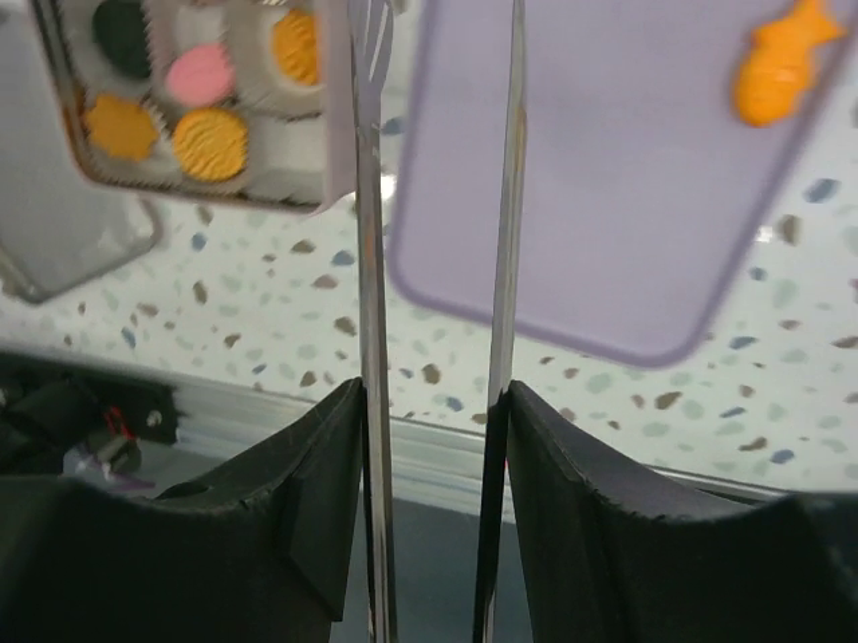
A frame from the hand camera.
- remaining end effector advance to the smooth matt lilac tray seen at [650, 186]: 19 cm
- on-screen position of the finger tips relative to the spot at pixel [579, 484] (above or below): above
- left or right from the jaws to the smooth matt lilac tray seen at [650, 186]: right
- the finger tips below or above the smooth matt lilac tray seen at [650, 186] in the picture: below
